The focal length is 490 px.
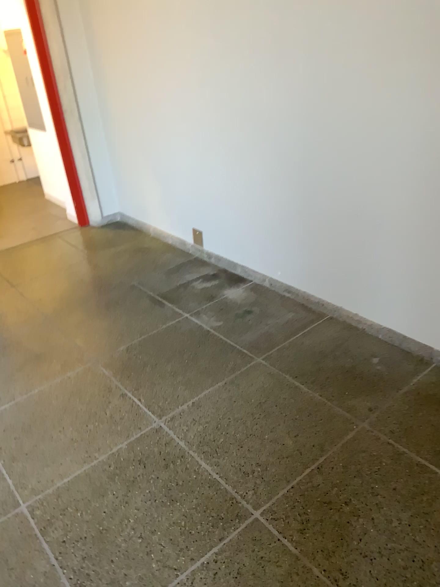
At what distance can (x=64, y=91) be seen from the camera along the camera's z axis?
4.32 m

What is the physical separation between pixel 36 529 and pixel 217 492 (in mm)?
727

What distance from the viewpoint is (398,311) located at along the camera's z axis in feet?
8.75

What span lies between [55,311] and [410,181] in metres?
2.45

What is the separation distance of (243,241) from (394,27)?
170 cm

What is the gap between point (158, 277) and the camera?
3.76m

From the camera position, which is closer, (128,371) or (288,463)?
(288,463)

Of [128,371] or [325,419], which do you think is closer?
[325,419]

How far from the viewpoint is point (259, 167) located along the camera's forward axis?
311cm

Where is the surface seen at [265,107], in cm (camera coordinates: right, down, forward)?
(28, -106, 287)

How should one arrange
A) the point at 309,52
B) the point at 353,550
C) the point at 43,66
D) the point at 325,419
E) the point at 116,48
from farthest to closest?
the point at 43,66 > the point at 116,48 > the point at 309,52 > the point at 325,419 > the point at 353,550

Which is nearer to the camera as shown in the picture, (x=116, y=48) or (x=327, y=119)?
(x=327, y=119)

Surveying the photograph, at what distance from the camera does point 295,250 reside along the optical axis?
10.2ft

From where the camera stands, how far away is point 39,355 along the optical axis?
298 cm

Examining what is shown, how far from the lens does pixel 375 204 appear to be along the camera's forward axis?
2516 mm

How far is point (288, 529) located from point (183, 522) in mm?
405

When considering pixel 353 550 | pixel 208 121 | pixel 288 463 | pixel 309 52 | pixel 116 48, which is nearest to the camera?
pixel 353 550

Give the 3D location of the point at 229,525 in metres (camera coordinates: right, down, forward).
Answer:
(0.04, 0.91, 1.86)

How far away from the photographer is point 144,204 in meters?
4.45

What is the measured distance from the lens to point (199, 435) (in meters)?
2.28

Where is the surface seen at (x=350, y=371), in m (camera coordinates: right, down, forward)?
(0.70, 0.45, 2.57)

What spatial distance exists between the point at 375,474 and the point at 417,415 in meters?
0.42

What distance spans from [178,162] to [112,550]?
2.76 meters
